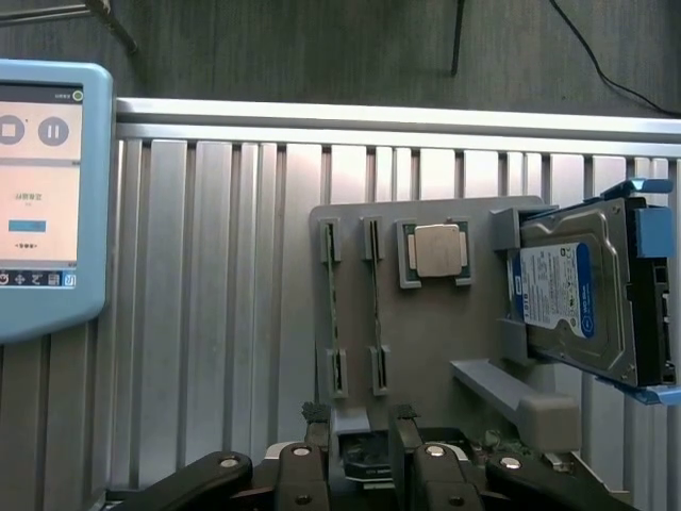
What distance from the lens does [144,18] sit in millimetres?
1224

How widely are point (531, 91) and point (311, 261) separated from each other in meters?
1.207

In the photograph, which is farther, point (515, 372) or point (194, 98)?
point (194, 98)

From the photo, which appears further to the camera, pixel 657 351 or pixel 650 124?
pixel 650 124

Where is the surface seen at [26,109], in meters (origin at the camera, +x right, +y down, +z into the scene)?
(-0.254, -0.123, 0.336)

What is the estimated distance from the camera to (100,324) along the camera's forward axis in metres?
0.360

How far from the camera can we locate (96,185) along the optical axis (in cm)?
33.6

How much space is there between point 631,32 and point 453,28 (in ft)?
1.862

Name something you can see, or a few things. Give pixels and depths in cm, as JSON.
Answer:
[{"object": "blue-framed touchscreen", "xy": [43, 192], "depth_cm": 33.5}, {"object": "hard drive", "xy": [575, 293], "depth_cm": 26.4}, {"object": "tray", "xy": [479, 352], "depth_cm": 36.4}, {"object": "inner ram stick", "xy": [375, 309], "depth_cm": 35.6}, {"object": "tabletop", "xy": [214, 320], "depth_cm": 36.4}, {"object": "processor", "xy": [438, 252], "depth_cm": 35.2}]

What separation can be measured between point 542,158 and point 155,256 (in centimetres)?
35.9

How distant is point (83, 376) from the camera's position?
1.174ft

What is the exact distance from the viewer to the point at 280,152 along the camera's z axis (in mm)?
375

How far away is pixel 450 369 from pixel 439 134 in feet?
0.687

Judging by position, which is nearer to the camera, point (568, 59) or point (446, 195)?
point (446, 195)

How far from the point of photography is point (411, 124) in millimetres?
378

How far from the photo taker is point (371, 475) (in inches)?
11.27

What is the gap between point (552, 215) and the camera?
0.288 meters

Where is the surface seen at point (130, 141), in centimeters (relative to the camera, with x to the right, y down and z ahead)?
(-18.5, -10.5, 36.7)
